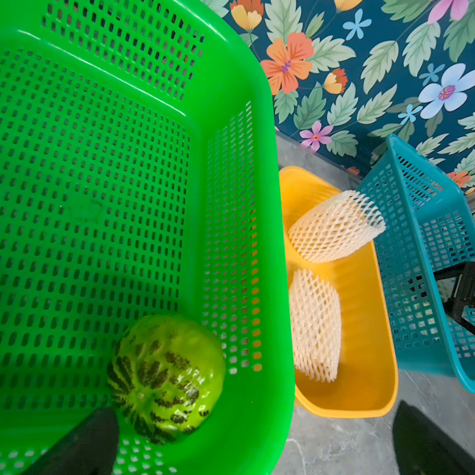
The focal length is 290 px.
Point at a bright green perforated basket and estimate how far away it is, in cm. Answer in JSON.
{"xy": [40, 175], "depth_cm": 23.0}
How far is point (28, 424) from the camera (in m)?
0.17
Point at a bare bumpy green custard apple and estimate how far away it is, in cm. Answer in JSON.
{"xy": [165, 378], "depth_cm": 16.5}
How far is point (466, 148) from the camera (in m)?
0.56
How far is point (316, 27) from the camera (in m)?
0.36
